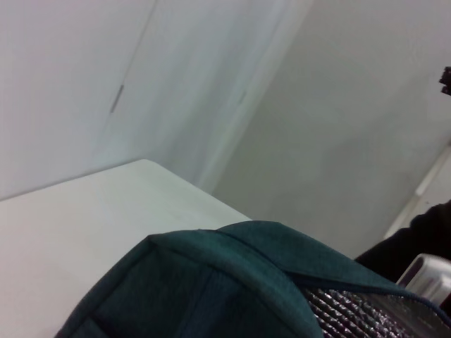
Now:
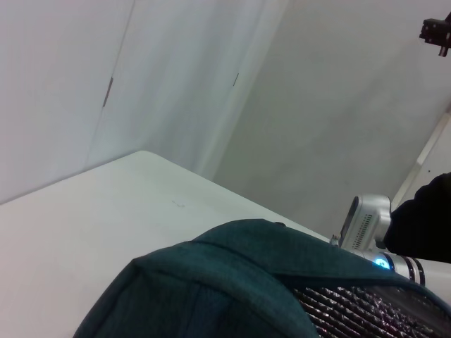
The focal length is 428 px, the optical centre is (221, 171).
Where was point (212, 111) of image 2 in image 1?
[216, 127]
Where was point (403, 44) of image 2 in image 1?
[409, 75]
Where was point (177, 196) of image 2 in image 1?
[177, 207]
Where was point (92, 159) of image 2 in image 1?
[95, 164]
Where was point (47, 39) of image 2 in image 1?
[63, 41]
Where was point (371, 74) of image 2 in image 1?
[375, 103]
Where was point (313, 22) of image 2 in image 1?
[321, 48]
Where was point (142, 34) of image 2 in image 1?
[155, 45]
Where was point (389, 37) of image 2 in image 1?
[395, 68]
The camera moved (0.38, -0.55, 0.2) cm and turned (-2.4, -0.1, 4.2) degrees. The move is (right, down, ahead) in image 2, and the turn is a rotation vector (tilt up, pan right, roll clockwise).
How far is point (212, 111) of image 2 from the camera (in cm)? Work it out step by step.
In image 1: (216, 127)
Lens distortion: small
With the camera's turn undone = (216, 127) rotated by (2.4, 0.1, -4.2) degrees = (213, 109)
Parallax in y = 109 - 111 = -2 px, too small to triangulate
Depth ~ 114.9 cm
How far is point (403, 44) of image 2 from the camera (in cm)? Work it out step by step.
In image 1: (409, 75)
Lens distortion: small
With the camera's turn undone = (409, 75) rotated by (2.4, 0.1, -4.2) degrees = (404, 42)
Parallax in y = 42 - 44 = -2 px, too small to triangulate
Depth ~ 140.5 cm
